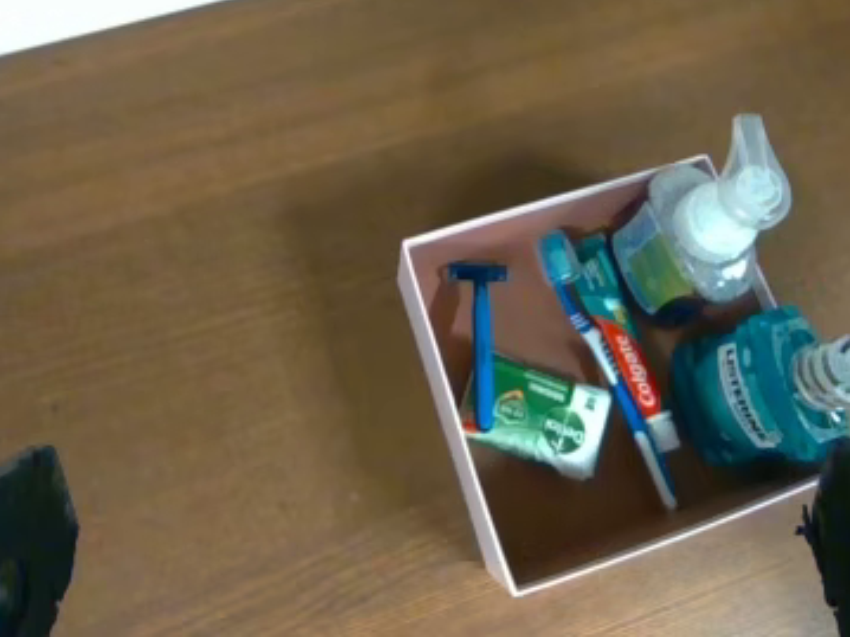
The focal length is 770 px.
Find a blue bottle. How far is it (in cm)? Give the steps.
Position in the image: (770, 387)
Edge pixels: (759, 316), (808, 462)
Span in the image = √((808 − 759)² + (462 − 316)²) = 154 px
True span ≈ 7.6 cm
Distance from the camera = focal length × true span / span in the image = 770 × 7.6 / 154 = 38.0 cm
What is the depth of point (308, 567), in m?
0.459
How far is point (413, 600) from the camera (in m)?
0.458
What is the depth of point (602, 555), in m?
0.415
